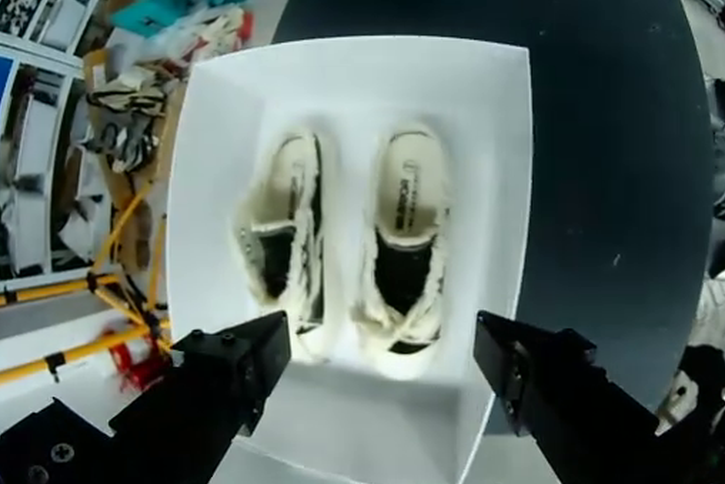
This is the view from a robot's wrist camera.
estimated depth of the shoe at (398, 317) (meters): 0.257
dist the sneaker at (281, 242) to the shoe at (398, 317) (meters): 0.126
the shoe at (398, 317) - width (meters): 0.066
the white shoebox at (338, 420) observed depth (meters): 0.272
